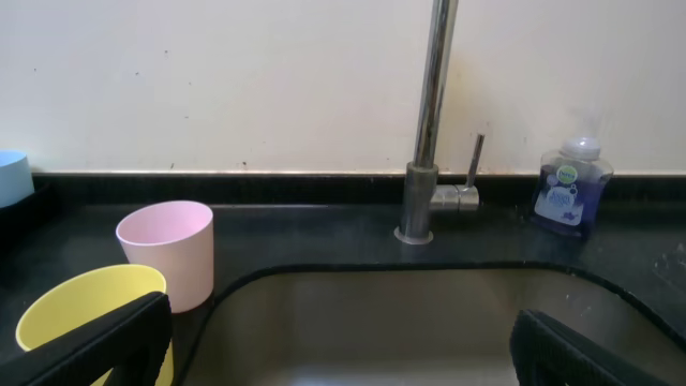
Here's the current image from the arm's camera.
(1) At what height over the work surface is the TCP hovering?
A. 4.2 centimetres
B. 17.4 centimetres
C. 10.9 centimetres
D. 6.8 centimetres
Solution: B. 17.4 centimetres
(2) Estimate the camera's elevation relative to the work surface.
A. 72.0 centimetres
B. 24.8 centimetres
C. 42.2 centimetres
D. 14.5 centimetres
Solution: B. 24.8 centimetres
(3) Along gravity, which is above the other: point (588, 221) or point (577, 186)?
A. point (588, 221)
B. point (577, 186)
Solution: B. point (577, 186)
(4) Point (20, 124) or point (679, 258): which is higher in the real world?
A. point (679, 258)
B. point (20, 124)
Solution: B. point (20, 124)
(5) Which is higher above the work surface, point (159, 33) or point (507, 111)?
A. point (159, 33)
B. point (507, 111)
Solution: A. point (159, 33)
